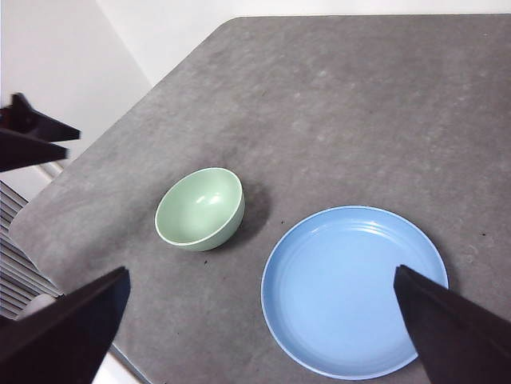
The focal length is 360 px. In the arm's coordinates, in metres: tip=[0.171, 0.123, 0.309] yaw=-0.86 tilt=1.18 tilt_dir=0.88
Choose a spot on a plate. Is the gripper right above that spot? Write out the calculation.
Plate: at (354, 291)
Spot straight below the gripper: below the picture
Gap right in the picture ≈ 0.002 m
Gap up in the picture ≈ 0.141 m
Picture right, in the arm's axes = (cos(yaw), sin(yaw)) = (cos(-0.86), sin(-0.86)) = (0.652, -0.758)
Picture up, in the arm's axes = (-sin(yaw), cos(yaw)) = (0.758, 0.652)
Move = gap right × picture right + gap up × picture up = 0.002 × (0.652, -0.758) + 0.141 × (0.758, 0.652) = (0.108, 0.090) m
Goal = tip + move = (0.171, 0.123) + (0.108, 0.090) = (0.279, 0.213) m
Distance to move = √(0.108² + 0.090²) = 0.141 m
Lined up (within 0.02 m)? 0.141 ≥ 0.02, so no
